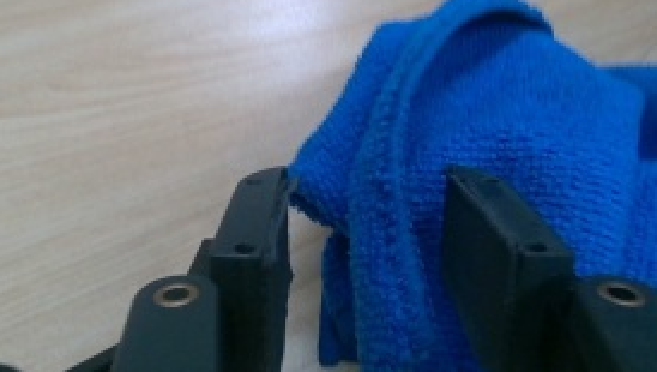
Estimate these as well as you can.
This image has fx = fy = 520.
Prompt: Which has more distance from the camera: the cloth seen at [526, 118] or point [485, 42]?
Response: Point [485, 42].

Prompt: Distance of point [543, 337] from the lens, in inches?
Response: Approx. 2.9 inches.

Prompt: I'd like the distance from the camera to point [435, 361]. Answer in inches.
Response: Approx. 3.7 inches.

Prompt: How much distance separates the camera from point [382, 342], in inches?
Response: Approx. 3.4 inches.

Prompt: Is point [504, 80] less than 3.6 inches away from where the picture was taken? (yes/no)
Response: No.

Prompt: Say the depth of point [293, 58]. Answer in inches.
Response: Approx. 8.1 inches.

Prompt: Depth estimate for point [406, 118], please. Answer in inches.
Response: Approx. 4.1 inches.

